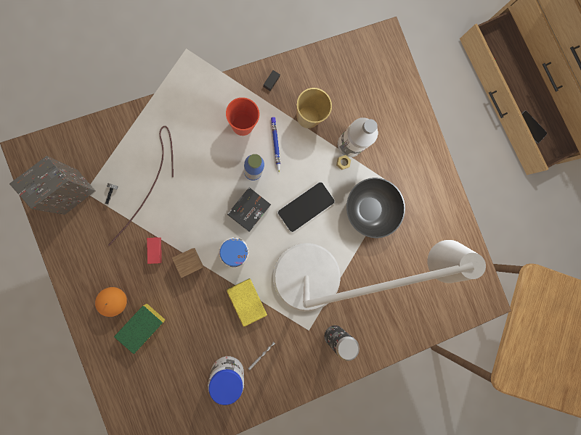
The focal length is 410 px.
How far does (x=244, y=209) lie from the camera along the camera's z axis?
99.7cm

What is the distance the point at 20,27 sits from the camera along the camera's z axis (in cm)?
165.4

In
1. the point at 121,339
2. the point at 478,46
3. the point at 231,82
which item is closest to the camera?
the point at 121,339

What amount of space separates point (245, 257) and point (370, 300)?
1.167ft

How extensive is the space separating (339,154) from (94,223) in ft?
2.06

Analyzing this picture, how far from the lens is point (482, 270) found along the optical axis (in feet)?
2.02

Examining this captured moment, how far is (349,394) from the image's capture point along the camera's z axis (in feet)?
5.66

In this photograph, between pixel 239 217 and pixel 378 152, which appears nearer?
pixel 239 217

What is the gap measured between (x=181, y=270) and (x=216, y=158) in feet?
0.94

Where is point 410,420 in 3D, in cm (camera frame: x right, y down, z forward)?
(51.4, 86.8, 174.9)

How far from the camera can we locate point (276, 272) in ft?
3.30

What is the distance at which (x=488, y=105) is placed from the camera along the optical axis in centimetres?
188.7

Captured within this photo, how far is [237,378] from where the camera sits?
0.89 m

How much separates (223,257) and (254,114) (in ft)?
1.15

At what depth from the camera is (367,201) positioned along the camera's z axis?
1060mm

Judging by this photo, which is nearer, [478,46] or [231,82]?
[231,82]

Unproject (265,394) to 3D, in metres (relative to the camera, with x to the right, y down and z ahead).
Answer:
(-0.061, 0.435, 1.003)

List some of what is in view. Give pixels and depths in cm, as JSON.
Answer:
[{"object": "block", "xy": [271, 80], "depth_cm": 103.9}, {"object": "cup", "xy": [313, 107], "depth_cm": 105.6}, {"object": "bottle", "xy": [358, 137], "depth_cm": 93.4}, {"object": "jar", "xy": [233, 251], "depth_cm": 91.4}]
